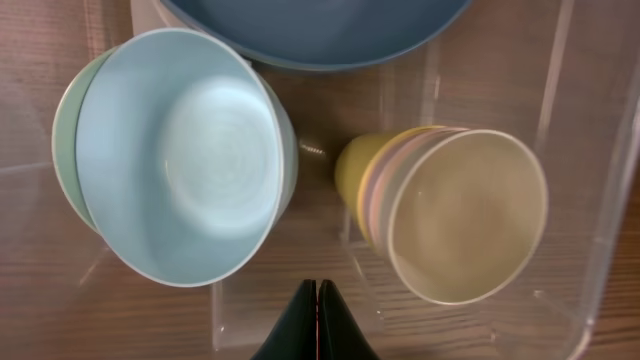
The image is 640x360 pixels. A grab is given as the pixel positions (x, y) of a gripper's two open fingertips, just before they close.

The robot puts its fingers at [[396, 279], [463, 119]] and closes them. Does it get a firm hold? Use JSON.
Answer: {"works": true}

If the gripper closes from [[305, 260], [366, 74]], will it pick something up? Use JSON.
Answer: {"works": false, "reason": "slips"}

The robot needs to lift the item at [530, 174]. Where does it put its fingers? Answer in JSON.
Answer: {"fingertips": [[387, 277], [471, 123]]}

